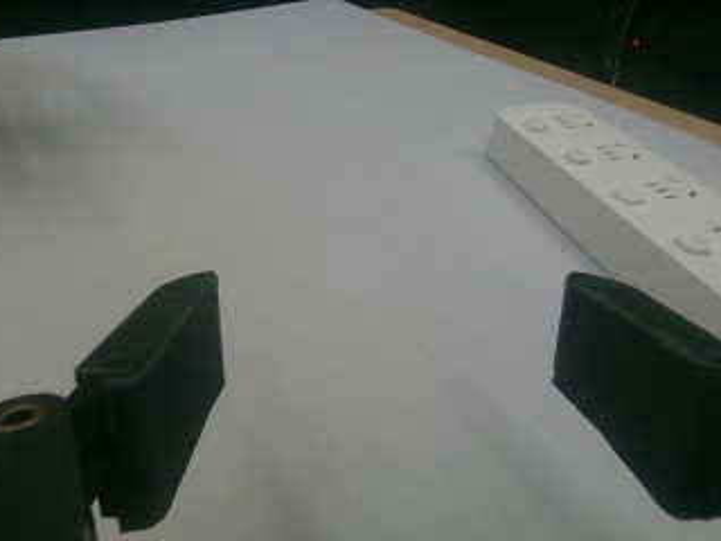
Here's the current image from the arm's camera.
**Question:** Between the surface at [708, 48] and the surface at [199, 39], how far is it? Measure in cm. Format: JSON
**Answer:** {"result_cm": 152.0}

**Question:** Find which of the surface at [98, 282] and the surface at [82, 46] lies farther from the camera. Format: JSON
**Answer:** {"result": "surface at [82, 46]"}

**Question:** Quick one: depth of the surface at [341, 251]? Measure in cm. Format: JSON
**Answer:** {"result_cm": 25.5}

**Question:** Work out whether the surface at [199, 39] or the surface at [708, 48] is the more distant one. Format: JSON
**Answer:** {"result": "surface at [708, 48]"}

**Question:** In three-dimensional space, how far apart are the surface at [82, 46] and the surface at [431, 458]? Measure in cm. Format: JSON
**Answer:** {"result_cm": 49.9}

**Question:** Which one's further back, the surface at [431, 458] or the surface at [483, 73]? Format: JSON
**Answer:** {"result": "surface at [483, 73]"}

